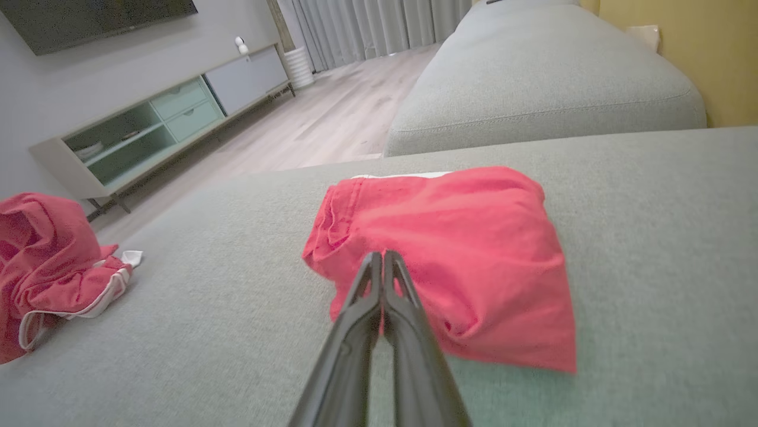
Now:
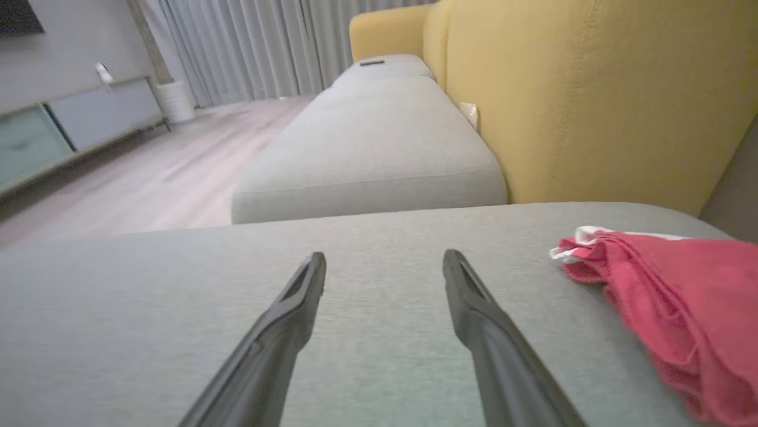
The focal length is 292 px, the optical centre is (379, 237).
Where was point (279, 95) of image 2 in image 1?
[389, 51]
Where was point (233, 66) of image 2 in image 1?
[346, 26]
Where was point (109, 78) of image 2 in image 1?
[245, 50]
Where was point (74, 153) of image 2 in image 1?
[226, 117]
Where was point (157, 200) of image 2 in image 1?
[295, 155]
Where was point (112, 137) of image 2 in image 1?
[252, 103]
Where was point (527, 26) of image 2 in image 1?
out of view
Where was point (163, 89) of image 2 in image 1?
[288, 55]
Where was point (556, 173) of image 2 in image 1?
out of view
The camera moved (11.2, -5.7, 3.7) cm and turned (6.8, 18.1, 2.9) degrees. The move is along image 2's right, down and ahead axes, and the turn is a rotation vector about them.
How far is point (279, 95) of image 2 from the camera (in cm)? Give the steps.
Match in image 1: (389, 51)
Lens distortion: small
Without the rotation = (389, 51) rotated by (-6.8, -18.1, -2.9) degrees = (288, 92)
Shift in x = 288 − 279 = 9 px, too small to triangulate
Estimated depth ≈ 351.6 cm
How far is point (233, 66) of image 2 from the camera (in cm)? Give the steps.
Match in image 1: (346, 26)
Lens distortion: small
Without the rotation = (346, 26) rotated by (-6.8, -18.1, -2.9) degrees = (242, 63)
Shift in x = 242 − 233 = 9 px, too small to triangulate
Estimated depth ≈ 334.6 cm
